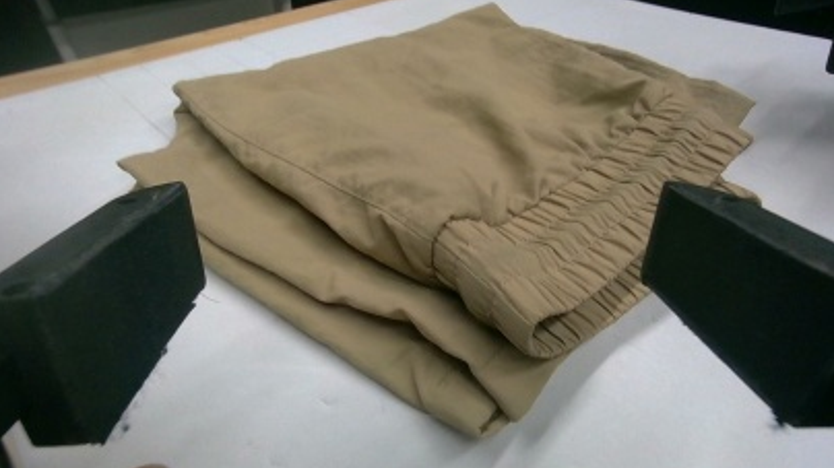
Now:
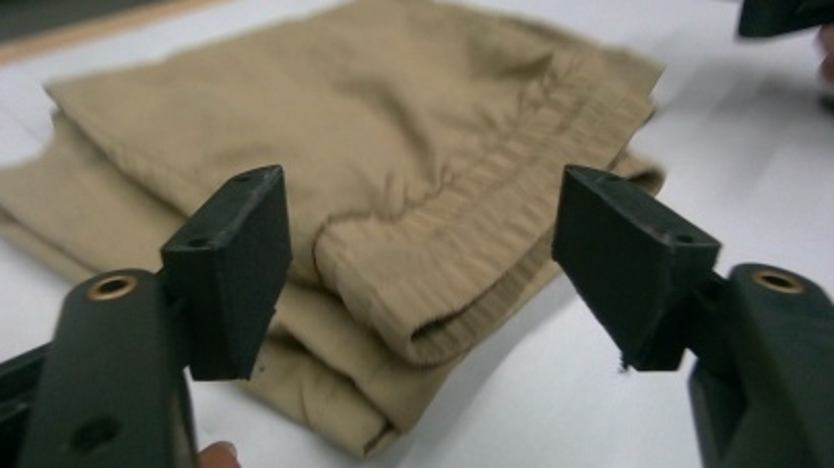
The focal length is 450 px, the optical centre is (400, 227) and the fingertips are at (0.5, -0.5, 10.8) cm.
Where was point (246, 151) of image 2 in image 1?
[363, 153]
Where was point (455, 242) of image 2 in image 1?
[557, 250]
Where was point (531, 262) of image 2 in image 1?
[630, 276]
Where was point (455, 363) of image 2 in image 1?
[558, 362]
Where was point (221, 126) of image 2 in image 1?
[335, 130]
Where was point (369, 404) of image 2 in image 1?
[481, 390]
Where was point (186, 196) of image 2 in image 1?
[307, 189]
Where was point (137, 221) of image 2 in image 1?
[255, 208]
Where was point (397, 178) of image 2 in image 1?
[500, 187]
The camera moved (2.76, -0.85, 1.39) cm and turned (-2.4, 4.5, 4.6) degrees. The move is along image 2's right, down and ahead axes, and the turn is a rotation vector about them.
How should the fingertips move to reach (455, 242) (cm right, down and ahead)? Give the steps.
Same point in image 1: (557, 250)
Lens distortion: small
With the camera's turn undone = (557, 250) rotated by (2.4, -4.5, -4.6) degrees = (519, 220)
Disparity in x = 519 − 455 = 64 px
Pixels from centre = 519 − 400 = 119 px
Depth = (focal length × move right − pixels from centre × move ahead) / disparity = (450 × 2.76 − 119 × 1.39) / 64 = (1242 − 165.41) / 64 = 1076.59 / 64 = 16.8 cm
Right of the camera = (x − centre x) × depth / focal length = (455 − 400) × 16.8 / 450 = 2.1 cm
Down from the camera = (y − centre y) × depth / focal length = (242 − 227) × 16.8 / 450 = 0.6 cm
From the fingertips = (right, down, depth) − fingertips = (2.1, 0.6, 16.8) − (0.5, -0.5, 10.8) = (1.6, 1.1, 6.0) cm
If I closed now, would that point be between the fingertips? no
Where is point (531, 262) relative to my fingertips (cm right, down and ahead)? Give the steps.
Same point in image 1: (630, 276)
Lens distortion: small
With the camera's turn undone = (630, 276) rotated by (2.4, -4.5, -4.6) degrees = (589, 239)
Disparity in x = 589 − 531 = 58 px
Pixels from centre = 589 − 400 = 189 px
Depth = (focal length × move right − pixels from centre × move ahead) / disparity = (450 × 2.76 − 189 × 1.39) / 58 = (1242 − 262.71) / 58 = 979.29 / 58 = 16.9 cm
Right of the camera = (x − centre x) × depth / focal length = (531 − 400) × 16.9 / 450 = 4.9 cm
Down from the camera = (y − centre y) × depth / focal length = (262 − 227) × 16.9 / 450 = 1.3 cm
From the fingertips = (right, down, depth) − fingertips = (4.9, 1.3, 16.9) − (0.5, -0.5, 10.8) = (4.4, 1.8, 6.1) cm
If I closed now, would that point be between the fingertips? no
